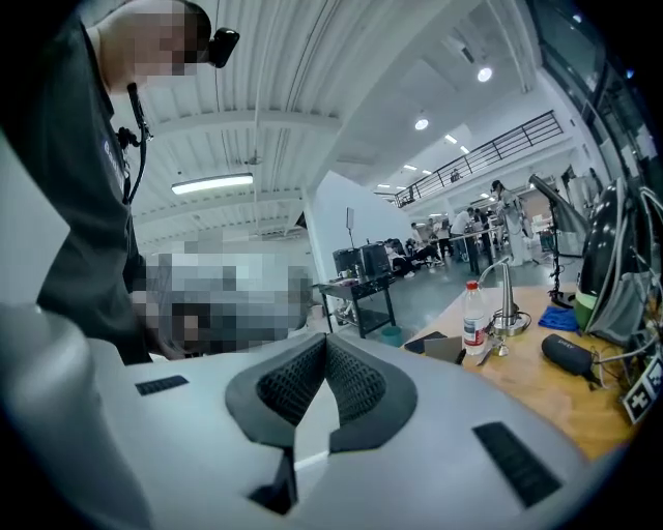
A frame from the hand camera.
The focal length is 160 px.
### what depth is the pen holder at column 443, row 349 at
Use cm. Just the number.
27.2

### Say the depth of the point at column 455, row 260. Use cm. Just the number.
359.9

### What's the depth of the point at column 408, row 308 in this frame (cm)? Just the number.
215.1

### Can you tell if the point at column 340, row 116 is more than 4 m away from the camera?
No

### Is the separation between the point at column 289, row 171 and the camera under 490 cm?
Yes

